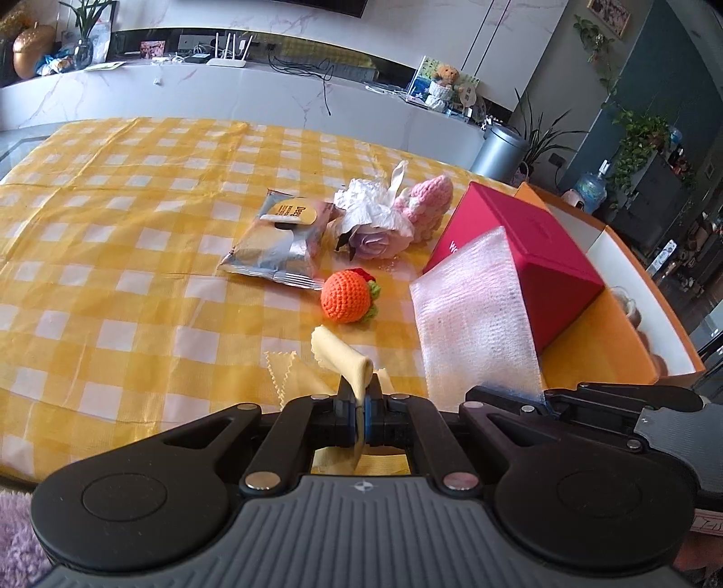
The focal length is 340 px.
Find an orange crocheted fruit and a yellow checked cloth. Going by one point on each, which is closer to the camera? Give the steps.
Orange crocheted fruit: at (345, 296), depth ≈ 25.2 cm
Yellow checked cloth: at (112, 271), depth ≈ 22.6 cm
Depths: 22.6 < 25.2
Answer: yellow checked cloth
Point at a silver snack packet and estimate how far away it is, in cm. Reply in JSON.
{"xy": [275, 244], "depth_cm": 26.6}
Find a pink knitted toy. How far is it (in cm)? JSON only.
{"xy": [429, 203], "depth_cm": 33.7}
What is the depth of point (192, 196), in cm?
32.2
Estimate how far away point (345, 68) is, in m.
1.543
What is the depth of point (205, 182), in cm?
34.7
